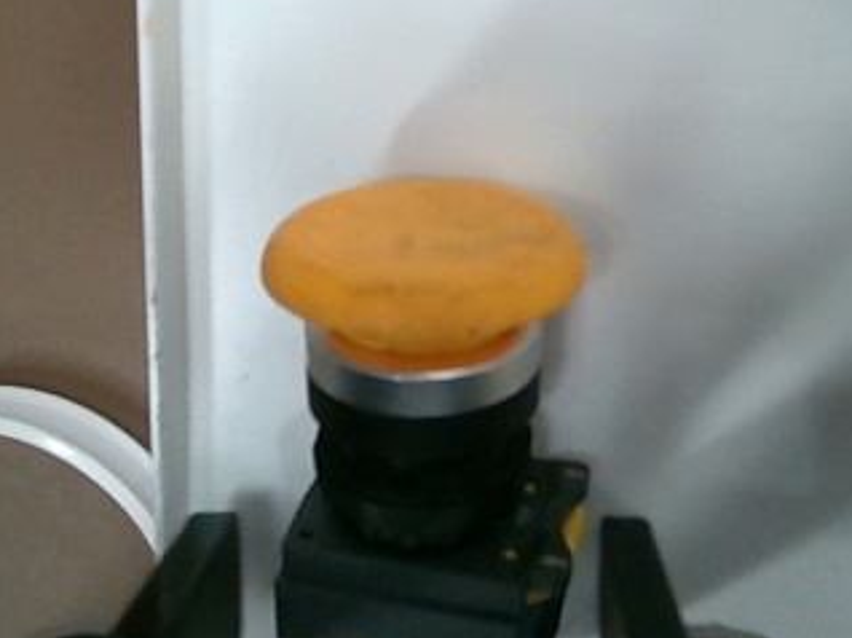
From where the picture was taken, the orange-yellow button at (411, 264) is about 0.132 metres away.
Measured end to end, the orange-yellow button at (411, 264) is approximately 0.042 metres.
